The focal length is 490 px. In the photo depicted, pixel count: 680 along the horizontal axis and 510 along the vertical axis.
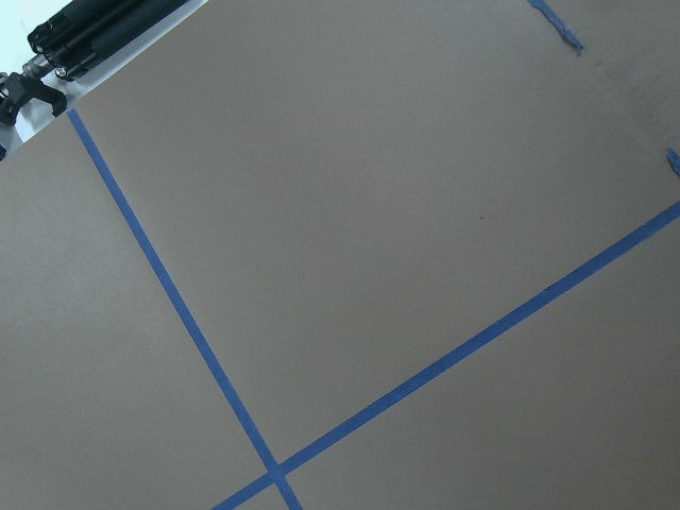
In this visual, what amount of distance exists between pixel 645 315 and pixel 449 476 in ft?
0.64

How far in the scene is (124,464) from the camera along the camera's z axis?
0.44m

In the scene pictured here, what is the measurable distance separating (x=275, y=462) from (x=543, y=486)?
21.2 centimetres

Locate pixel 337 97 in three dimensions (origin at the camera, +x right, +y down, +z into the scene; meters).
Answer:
(-0.002, -0.142, 0.439)

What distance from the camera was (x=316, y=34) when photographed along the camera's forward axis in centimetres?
45.0

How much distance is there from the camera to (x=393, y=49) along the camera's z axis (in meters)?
0.43

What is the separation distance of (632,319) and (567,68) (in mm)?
208

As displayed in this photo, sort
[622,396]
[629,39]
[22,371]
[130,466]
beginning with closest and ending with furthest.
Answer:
[622,396] < [629,39] < [130,466] < [22,371]

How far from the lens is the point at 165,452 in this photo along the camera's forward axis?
431mm

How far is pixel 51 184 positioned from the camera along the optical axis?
48.5 centimetres

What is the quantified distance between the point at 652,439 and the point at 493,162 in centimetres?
24.2

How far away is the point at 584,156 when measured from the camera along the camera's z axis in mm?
395

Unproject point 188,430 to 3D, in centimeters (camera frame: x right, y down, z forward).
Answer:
(-13.2, 15.2, 42.9)

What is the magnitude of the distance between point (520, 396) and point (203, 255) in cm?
29.3

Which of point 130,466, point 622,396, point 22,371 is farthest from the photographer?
point 22,371

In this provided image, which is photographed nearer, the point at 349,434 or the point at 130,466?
the point at 349,434

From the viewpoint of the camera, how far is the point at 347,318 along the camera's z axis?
1.364 ft

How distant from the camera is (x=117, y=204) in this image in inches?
18.45

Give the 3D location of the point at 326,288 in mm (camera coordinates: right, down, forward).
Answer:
(-11, 27, 422)

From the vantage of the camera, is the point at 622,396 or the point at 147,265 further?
the point at 147,265

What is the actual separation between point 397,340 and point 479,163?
0.531 ft

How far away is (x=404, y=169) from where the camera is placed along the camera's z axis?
0.42 m

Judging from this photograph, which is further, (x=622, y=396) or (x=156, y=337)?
(x=156, y=337)
